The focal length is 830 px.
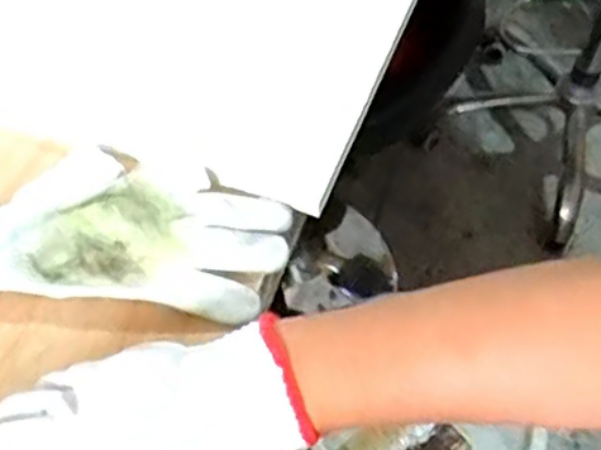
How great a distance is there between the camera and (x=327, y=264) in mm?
1484

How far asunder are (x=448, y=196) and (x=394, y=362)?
1279mm

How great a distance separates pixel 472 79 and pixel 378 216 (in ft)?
1.407

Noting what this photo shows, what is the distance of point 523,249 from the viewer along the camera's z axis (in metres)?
1.556

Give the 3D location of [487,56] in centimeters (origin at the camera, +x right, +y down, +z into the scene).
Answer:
(40.0, -36.1, 176.5)

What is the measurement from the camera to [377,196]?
1594mm

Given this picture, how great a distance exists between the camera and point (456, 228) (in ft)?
5.165

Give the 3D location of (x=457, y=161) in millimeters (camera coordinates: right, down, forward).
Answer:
(310, -126, 1632)

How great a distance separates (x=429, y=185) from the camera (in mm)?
1612

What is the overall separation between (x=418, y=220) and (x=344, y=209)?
5.65 inches

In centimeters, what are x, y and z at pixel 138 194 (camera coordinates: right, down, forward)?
(-9.6, -1.8, 49.1)

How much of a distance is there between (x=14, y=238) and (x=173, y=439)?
186mm

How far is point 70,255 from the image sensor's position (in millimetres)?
475

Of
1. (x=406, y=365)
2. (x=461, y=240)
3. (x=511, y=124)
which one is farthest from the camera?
(x=511, y=124)

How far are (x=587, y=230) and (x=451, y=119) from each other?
354 mm

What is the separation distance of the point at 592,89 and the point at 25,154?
126.1cm

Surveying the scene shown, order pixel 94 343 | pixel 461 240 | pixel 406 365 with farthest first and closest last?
pixel 461 240, pixel 94 343, pixel 406 365

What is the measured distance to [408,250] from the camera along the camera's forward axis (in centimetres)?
156.8

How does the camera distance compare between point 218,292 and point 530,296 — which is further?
point 218,292

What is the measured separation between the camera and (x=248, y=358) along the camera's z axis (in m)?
0.365

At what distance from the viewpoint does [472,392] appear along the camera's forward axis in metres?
0.357

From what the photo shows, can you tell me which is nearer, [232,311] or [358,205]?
[232,311]
